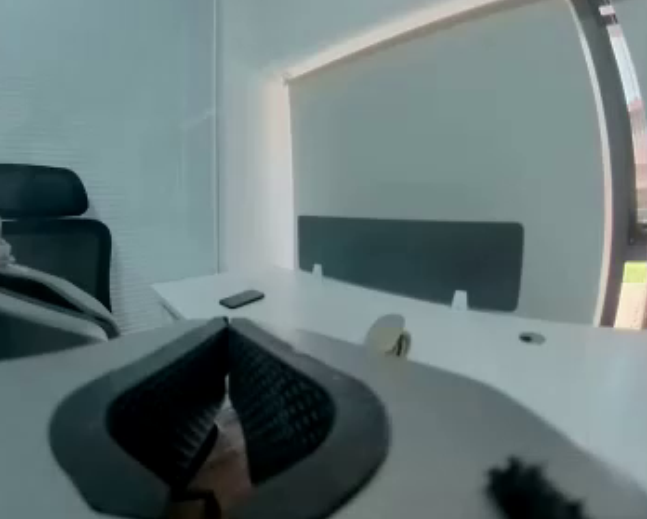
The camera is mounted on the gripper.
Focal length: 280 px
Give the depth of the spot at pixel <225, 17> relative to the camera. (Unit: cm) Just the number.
92.9
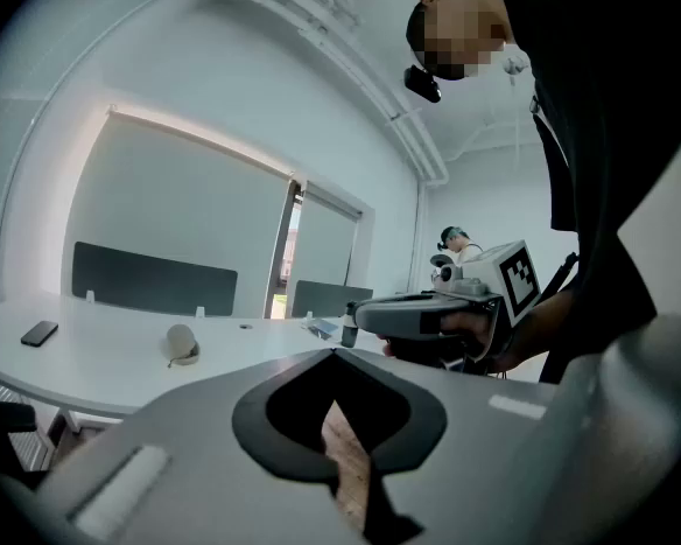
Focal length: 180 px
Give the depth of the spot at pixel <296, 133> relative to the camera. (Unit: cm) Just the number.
96.6
